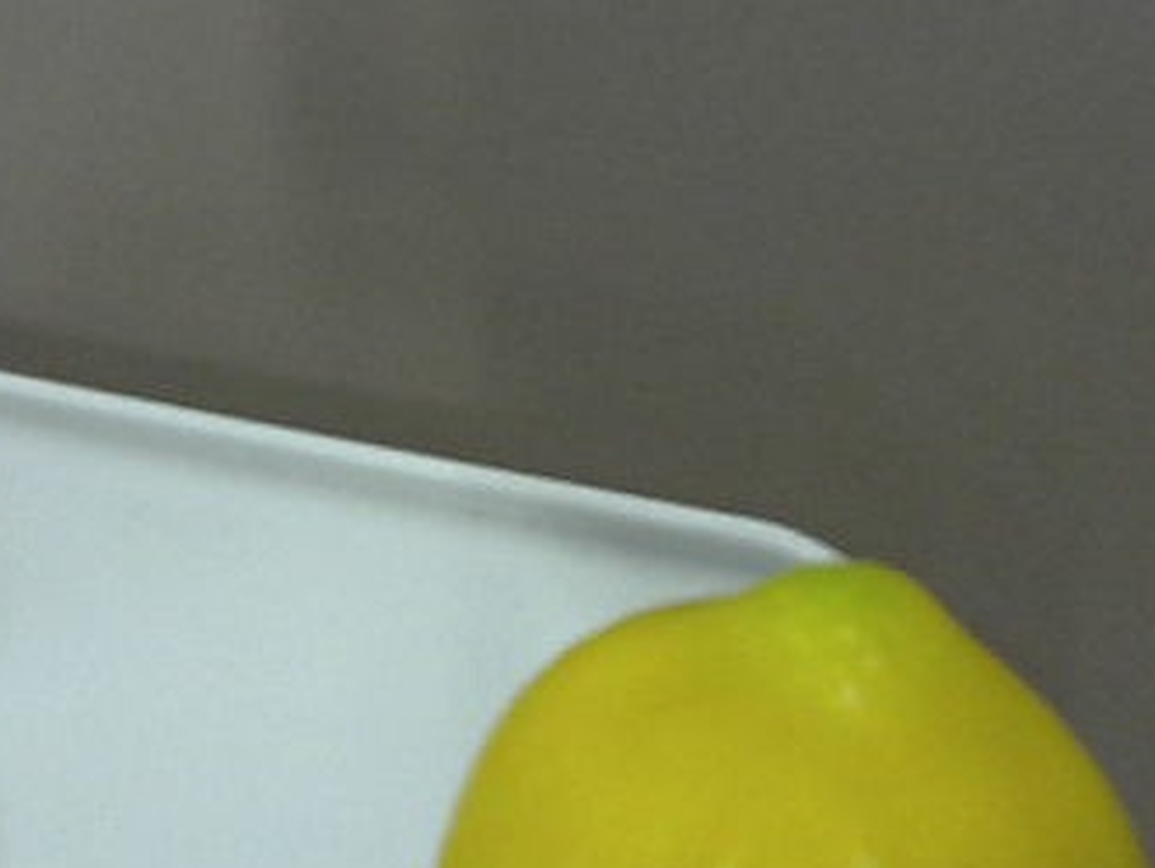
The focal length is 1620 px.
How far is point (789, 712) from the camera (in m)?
0.157
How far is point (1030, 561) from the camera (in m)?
0.250
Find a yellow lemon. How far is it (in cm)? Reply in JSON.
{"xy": [778, 817], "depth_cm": 14.6}
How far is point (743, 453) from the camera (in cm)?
26.4
